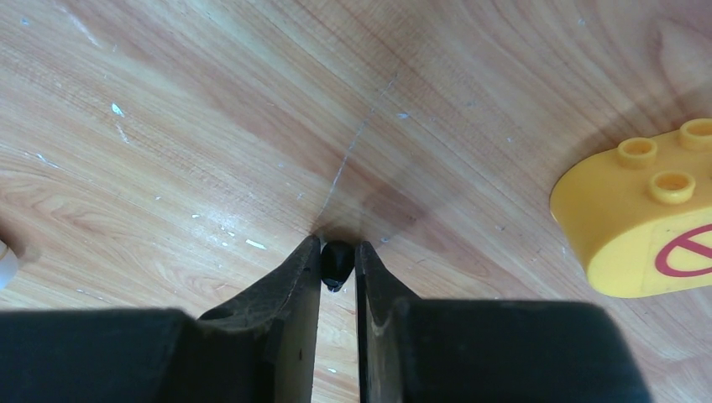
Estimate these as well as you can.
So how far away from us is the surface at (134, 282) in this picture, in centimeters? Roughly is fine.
Approximately 17 centimeters.

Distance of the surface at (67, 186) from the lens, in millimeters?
It's roughly 134 millimeters from the lens.

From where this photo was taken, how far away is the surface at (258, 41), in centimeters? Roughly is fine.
About 10 centimeters.

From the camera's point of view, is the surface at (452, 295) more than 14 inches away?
no

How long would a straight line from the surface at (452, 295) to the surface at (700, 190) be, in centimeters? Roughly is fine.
Roughly 10 centimeters in a straight line.

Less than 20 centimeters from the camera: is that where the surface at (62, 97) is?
yes

